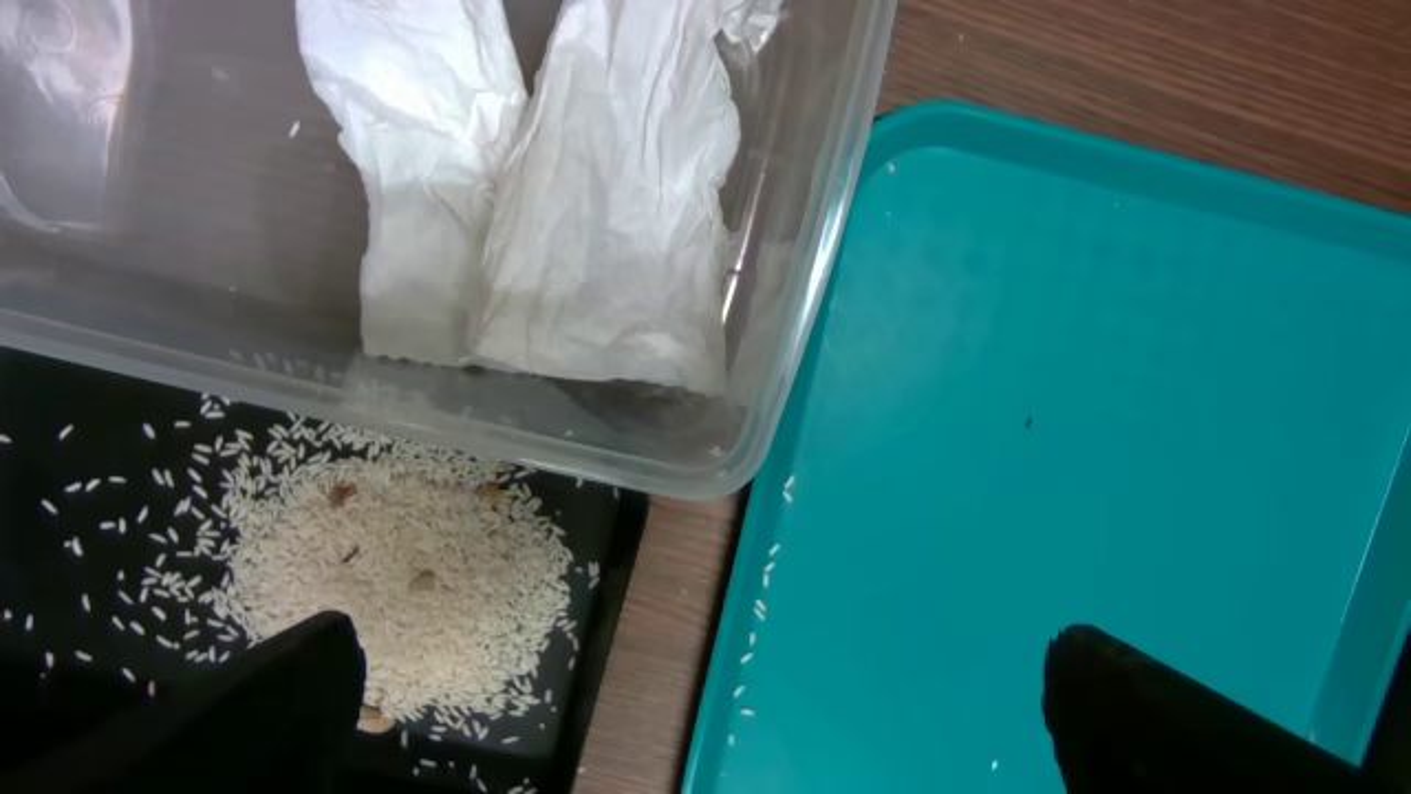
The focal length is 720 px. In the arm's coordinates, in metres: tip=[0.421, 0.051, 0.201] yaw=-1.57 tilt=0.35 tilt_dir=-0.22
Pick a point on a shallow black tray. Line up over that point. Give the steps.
Shallow black tray: pixel (56, 395)
Going straight down, the gripper lands at: (674, 479)
Offset right in the picture ≈ -0.239 m
Offset up in the picture ≈ 0.013 m
Picture right, in the arm's axes = (cos(yaw), sin(yaw)) = (cos(-1.57), sin(-1.57)) = (0.001, -1.000)
Picture up, in the arm's axes = (-sin(yaw), cos(yaw)) = (1.000, 0.001)
Move = offset right * picture right + offset up * picture up = -0.239 * (0.001, -1.000) + 0.013 * (1.000, 0.001) = (0.013, 0.239) m
New position = tip + move = (0.421, 0.051) + (0.013, 0.239) = (0.434, 0.290) m
Length of the move = sqrt(0.013^2 + 0.239^2) = 0.239 m
Lined up before the move (within 0.02 m)? 0.239 >= 0.02, so no
